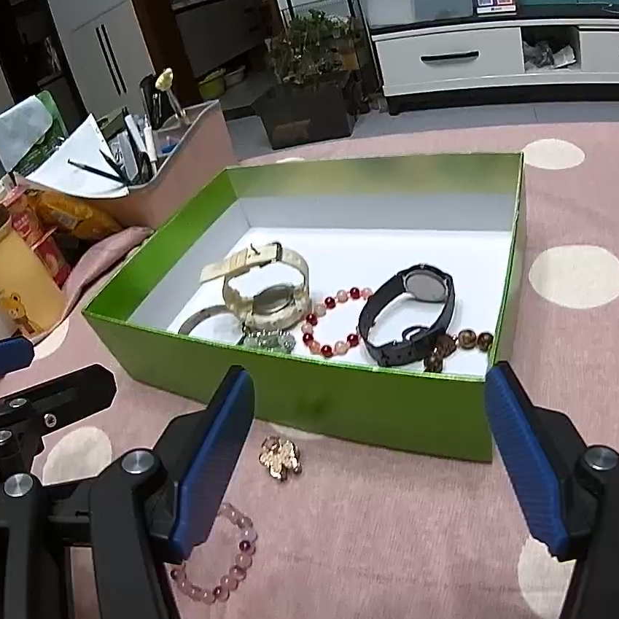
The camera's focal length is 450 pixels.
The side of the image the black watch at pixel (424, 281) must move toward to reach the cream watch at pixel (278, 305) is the left.
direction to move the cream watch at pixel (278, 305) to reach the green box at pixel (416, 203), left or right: right
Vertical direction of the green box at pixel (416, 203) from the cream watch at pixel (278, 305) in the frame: up
